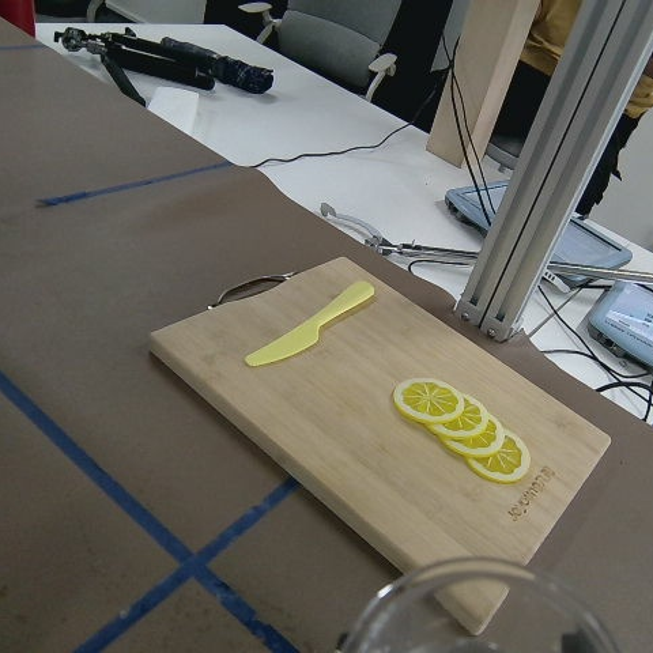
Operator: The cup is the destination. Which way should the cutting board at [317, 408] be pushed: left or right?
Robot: Right.
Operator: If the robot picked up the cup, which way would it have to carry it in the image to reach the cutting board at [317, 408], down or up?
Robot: Up.
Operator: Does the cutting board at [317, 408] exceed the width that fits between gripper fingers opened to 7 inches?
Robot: Yes.
